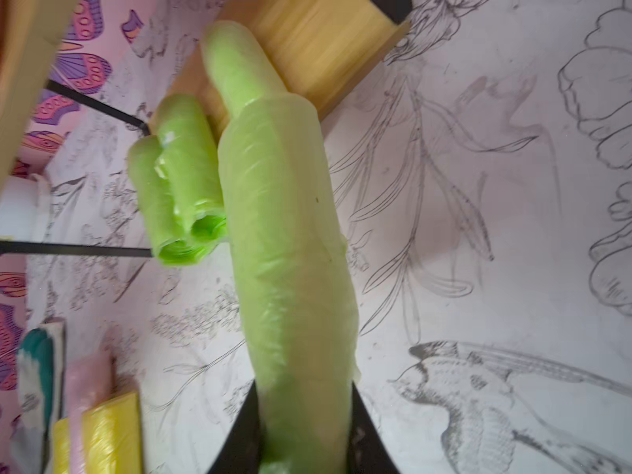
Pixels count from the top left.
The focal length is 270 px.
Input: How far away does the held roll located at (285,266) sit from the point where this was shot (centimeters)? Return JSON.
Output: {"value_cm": 8.1}
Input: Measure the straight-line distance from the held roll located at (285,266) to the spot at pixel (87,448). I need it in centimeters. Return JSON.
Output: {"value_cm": 40.5}
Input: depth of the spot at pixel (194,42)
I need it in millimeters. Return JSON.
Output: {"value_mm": 337}
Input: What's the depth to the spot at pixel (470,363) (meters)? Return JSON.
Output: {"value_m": 0.171}
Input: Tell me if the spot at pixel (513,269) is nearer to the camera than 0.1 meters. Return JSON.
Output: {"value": false}
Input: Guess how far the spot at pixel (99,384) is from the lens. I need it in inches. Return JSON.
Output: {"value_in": 13.5}
